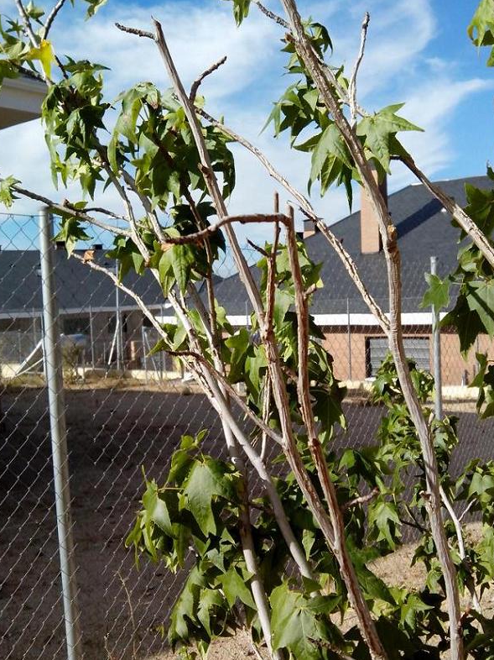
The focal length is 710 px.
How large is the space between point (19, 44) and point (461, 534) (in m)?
2.01

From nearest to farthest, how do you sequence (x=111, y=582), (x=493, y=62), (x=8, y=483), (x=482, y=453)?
(x=493, y=62) → (x=111, y=582) → (x=8, y=483) → (x=482, y=453)

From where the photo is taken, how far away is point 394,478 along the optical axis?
271 centimetres

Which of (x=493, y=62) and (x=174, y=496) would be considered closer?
(x=493, y=62)

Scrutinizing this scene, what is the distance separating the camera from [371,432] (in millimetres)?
11450

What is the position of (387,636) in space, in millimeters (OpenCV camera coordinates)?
(335, 733, 1689)

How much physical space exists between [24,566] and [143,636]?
6.02ft

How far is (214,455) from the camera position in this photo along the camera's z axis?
9.22 meters

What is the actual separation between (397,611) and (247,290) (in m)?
1.28

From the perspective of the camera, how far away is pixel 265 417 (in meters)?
1.80

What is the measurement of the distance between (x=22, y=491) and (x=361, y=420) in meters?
7.21

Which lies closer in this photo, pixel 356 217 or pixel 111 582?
pixel 111 582

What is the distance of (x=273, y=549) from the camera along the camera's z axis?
187cm

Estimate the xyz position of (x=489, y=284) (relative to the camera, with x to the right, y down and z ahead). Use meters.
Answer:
(0.47, -0.09, 1.38)

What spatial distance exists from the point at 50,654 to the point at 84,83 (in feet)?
10.8

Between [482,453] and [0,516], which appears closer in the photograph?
[0,516]

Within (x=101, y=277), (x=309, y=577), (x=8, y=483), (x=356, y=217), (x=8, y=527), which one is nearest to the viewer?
(x=309, y=577)

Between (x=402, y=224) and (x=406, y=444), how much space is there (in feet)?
58.2

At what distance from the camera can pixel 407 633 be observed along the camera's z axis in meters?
1.99

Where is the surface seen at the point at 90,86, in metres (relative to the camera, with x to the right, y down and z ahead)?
(-0.43, -0.66, 1.96)

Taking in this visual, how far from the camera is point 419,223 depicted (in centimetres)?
2008

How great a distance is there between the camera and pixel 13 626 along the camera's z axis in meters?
4.35

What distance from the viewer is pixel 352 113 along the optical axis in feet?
4.74
